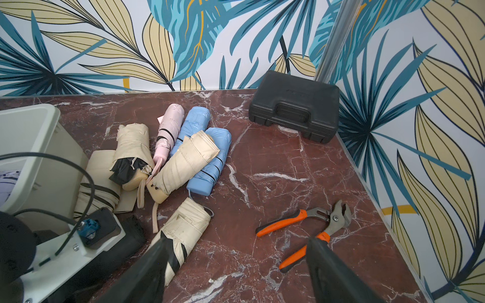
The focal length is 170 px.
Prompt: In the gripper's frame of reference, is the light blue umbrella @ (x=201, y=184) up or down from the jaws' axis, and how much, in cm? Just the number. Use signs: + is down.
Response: 13.7

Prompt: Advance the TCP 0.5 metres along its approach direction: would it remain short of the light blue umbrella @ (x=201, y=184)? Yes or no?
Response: No

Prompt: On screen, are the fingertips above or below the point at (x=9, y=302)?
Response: Above

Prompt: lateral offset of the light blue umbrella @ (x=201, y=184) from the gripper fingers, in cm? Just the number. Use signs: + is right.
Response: -8.2

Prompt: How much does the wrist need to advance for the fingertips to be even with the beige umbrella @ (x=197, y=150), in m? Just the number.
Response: 0.255

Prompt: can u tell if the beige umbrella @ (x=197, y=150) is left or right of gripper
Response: left

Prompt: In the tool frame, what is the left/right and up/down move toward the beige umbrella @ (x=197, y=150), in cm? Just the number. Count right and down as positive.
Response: (-8.8, 7.4)

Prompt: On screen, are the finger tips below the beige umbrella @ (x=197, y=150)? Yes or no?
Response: Yes

